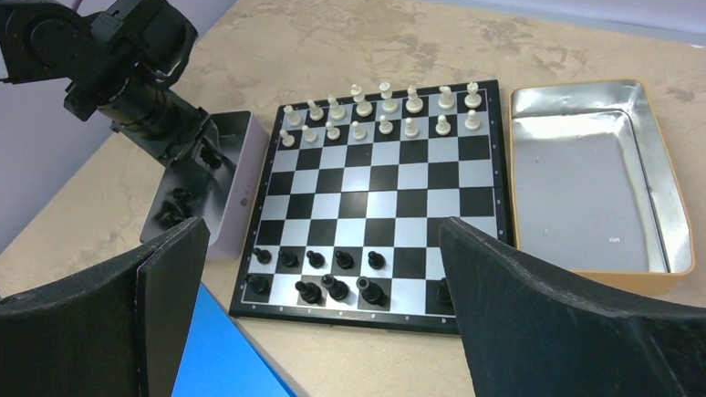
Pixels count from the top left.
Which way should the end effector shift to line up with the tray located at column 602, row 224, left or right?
Right

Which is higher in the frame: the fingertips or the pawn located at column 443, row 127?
The pawn located at column 443, row 127

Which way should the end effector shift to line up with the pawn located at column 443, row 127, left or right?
Right

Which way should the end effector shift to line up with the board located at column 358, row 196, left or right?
Right

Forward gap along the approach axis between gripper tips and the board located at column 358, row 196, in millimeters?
Approximately 179 millimeters

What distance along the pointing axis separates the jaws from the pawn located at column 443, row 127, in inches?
Approximately 9.4 inches

